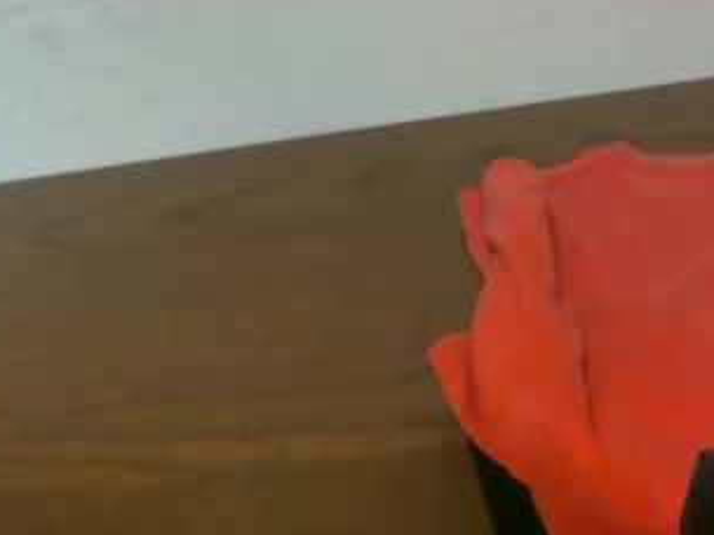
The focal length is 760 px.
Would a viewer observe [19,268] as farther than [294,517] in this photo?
Yes

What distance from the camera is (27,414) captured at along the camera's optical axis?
14.89 inches

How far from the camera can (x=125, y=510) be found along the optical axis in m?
0.317

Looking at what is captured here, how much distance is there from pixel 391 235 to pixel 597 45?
0.759 ft

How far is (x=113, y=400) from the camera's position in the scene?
0.378 metres

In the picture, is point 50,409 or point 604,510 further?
point 50,409

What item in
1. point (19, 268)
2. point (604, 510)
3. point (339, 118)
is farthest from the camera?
point (339, 118)

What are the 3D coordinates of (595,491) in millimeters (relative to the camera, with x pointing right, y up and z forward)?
(80, -76, 266)

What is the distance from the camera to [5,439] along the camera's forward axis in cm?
36.4

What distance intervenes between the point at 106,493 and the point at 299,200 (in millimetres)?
256

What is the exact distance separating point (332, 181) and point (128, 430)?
0.248 metres

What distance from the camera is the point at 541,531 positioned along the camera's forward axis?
0.881 feet

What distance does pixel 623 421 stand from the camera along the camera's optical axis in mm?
308

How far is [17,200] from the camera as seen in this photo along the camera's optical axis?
596 mm

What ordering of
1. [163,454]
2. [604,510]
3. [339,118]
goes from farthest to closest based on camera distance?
[339,118]
[163,454]
[604,510]

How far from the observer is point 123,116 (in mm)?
588

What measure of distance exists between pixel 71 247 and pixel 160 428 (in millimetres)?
212

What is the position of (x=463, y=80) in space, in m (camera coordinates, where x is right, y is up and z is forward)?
(0.080, 0.141, 0.577)

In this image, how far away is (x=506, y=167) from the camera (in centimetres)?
42.9

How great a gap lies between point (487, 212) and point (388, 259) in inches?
2.52

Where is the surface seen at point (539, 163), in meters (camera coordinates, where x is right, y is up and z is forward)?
(0.121, 0.070, 0.517)

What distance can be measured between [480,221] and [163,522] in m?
0.241

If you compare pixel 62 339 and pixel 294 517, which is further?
pixel 62 339
